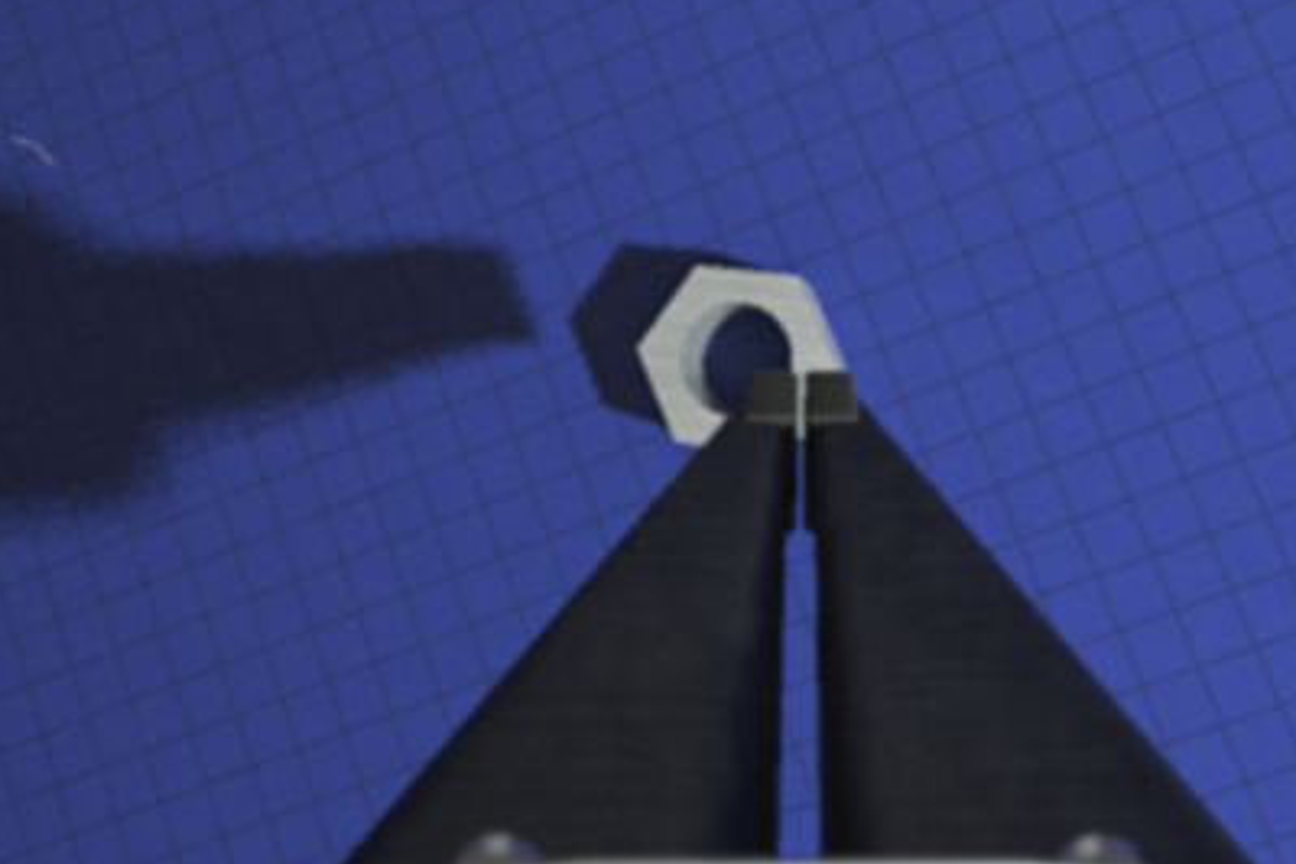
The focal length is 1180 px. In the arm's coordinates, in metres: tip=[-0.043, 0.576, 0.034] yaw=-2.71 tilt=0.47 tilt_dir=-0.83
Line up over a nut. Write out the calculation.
Nut: pixel (703, 316)
Where the gripper would land: (852, 420)
Offset right in the picture ≈ -0.025 m
Offset up in the picture ≈ 0.019 m
Picture right, in the arm's axes = (cos(yaw), sin(yaw)) = (cos(-2.71), sin(-2.71)) = (-0.908, -0.418)
Picture up, in the arm's axes = (-sin(yaw), cos(yaw)) = (0.418, -0.908)
Move = offset right * picture right + offset up * picture up = -0.025 * (-0.908, -0.418) + 0.019 * (0.418, -0.908) = (0.031, -0.007) m
New position = tip + move = (-0.043, 0.576) + (0.031, -0.007) = (-0.012, 0.569) m
Distance to move = sqrt(0.031^2 + (-0.007)^2) = 0.032 m
Lined up already (within 0.02 m)? 0.032 >= 0.02, so no
